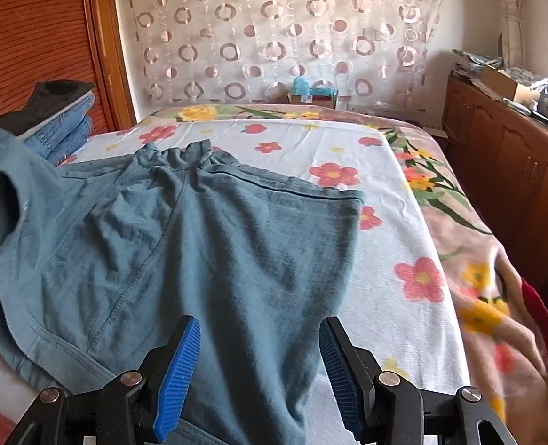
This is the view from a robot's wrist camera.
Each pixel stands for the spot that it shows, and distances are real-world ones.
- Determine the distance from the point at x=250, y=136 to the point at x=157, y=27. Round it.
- About 78 inches.
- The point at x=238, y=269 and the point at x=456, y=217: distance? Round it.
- Approximately 27 inches.
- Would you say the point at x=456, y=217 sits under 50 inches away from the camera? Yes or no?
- Yes.
